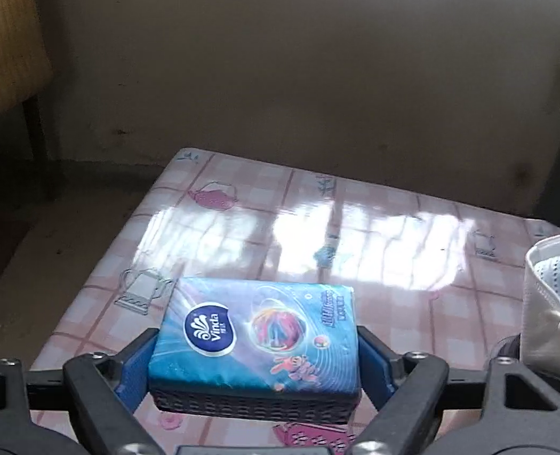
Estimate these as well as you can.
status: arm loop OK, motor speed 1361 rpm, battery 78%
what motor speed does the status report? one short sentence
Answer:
The motor speed is reported as 1361 rpm.
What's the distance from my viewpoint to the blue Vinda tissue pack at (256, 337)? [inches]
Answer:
4.9
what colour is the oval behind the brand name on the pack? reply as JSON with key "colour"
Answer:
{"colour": "dark blue"}
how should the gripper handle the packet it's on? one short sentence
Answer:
Squeeze it gently from both sides, since the soft plastic pack can crush or tear.
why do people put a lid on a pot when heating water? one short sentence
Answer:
A lid traps heat and steam, so the water boils sooner.
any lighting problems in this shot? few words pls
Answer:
Bright glare on the tabletop, dim background.
